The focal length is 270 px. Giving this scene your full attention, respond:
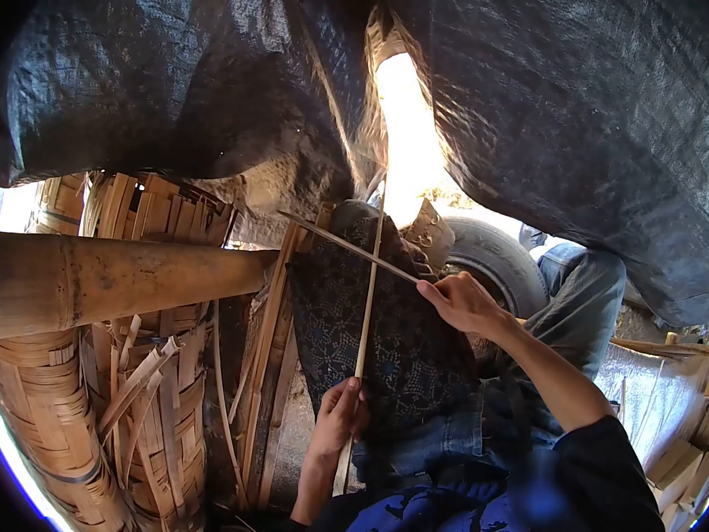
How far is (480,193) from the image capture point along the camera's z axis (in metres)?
0.468

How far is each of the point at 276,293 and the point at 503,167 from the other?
0.454 metres

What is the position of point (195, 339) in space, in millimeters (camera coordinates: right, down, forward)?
(-302, 141, 438)

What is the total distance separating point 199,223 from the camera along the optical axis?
38.3 centimetres

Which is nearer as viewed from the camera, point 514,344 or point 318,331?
point 514,344

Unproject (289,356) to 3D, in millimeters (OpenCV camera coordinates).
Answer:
(-132, 183, 518)

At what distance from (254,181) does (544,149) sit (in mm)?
627

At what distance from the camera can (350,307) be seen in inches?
15.11

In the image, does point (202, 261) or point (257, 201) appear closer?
point (202, 261)

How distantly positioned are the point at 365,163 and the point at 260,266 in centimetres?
31.6

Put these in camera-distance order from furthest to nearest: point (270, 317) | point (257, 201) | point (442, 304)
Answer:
point (257, 201) > point (270, 317) > point (442, 304)

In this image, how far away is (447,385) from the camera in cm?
33.7

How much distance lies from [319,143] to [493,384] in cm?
47.8

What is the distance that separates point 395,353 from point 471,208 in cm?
79.3

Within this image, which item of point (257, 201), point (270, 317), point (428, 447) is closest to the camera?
point (428, 447)

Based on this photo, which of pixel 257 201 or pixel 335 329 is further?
pixel 257 201

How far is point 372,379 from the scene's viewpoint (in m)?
0.348

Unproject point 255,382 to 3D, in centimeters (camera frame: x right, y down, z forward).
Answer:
(-21.6, 25.1, 52.1)

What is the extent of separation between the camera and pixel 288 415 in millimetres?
522

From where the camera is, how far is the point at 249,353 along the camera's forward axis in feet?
1.777

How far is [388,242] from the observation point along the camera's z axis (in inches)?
16.73

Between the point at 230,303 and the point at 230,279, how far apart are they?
0.251 metres

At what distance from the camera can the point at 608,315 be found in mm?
317
